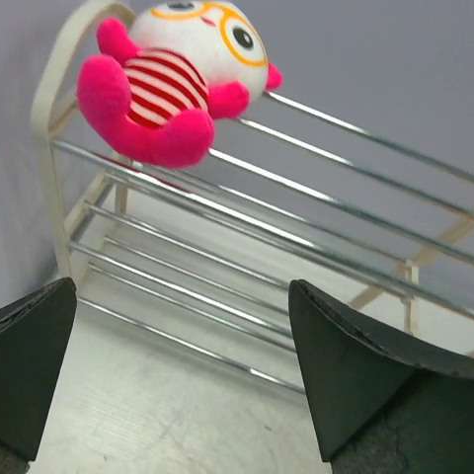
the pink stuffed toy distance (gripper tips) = 21.9 cm
